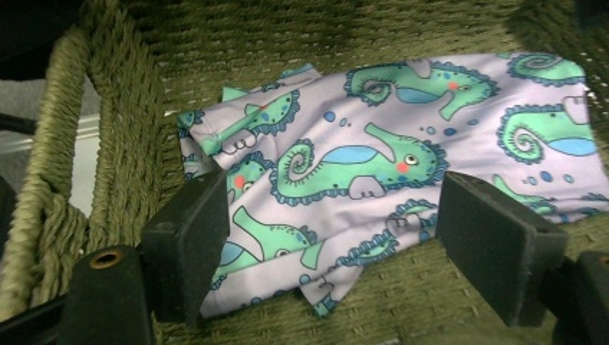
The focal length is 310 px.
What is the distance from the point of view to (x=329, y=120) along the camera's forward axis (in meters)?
0.22

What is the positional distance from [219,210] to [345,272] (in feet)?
0.39

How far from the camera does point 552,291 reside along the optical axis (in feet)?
0.22

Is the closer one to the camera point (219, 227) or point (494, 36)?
point (219, 227)

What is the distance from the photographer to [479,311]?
193 millimetres

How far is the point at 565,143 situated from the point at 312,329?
0.731ft

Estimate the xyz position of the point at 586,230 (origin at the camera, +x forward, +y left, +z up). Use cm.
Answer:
(21.8, -19.9, -4.1)

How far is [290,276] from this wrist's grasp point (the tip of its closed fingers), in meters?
0.09

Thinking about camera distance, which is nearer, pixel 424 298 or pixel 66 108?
pixel 66 108

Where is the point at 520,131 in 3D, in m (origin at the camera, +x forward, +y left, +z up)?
(0.225, -0.157, 0.029)

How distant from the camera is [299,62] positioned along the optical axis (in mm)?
290

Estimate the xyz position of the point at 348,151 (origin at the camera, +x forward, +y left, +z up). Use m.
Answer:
(0.214, -0.030, 0.014)

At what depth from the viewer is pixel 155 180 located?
217 mm

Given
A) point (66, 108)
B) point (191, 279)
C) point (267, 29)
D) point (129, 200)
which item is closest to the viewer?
point (191, 279)

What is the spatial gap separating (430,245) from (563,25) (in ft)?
0.83

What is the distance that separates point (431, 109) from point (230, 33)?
175 mm

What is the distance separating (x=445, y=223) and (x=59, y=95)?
6.17 inches

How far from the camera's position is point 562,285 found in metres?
0.06

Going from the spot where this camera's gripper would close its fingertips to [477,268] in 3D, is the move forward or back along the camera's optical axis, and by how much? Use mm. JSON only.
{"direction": "back", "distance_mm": 30}

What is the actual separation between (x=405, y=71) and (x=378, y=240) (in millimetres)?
137

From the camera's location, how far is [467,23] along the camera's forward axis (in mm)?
313

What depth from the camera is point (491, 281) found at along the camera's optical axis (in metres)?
0.08

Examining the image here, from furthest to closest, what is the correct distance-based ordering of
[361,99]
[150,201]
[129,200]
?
1. [361,99]
2. [150,201]
3. [129,200]

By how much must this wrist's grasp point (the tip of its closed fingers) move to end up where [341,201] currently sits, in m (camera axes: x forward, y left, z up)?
(0.079, -0.014, -0.012)

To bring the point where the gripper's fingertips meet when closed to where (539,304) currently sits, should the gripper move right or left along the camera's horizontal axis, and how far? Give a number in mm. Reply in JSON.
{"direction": "right", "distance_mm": 44}

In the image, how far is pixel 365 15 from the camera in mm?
279

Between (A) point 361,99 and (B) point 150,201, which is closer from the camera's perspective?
(B) point 150,201
